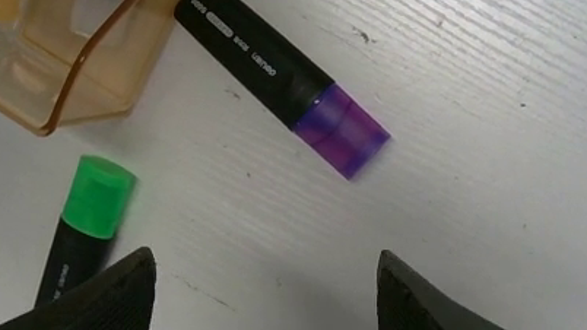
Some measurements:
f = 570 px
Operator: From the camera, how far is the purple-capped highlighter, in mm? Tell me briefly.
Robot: In this image, the depth of the purple-capped highlighter is roughly 233 mm.
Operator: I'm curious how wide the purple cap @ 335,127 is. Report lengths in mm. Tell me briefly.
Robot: The purple cap @ 335,127 is roughly 31 mm across.
